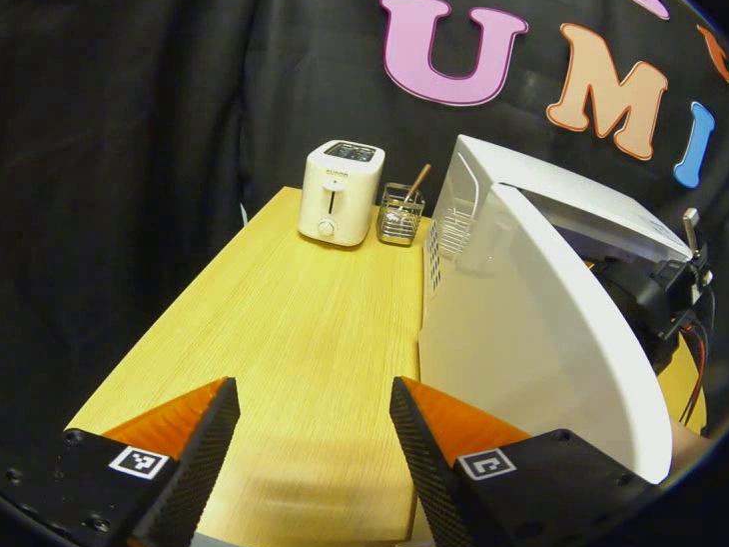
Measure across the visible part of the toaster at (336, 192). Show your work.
True size ≈ 12.0 cm
Edges: (302, 185), (373, 200)
Size in the image = √((373 - 302)² + (200 - 185)²) = 73 px
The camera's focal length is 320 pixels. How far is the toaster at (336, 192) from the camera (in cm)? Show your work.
Depth = focal length · true size / size in the image = 320 · 12.0 / 73 = 52.6 cm
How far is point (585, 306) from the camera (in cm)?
11.3
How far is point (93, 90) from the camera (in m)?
0.31
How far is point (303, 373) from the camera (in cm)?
32.3
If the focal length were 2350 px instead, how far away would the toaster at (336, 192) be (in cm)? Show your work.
Depth = focal length · true size / size in the image = 2350 · 12.0 / 73 = 386.3 cm
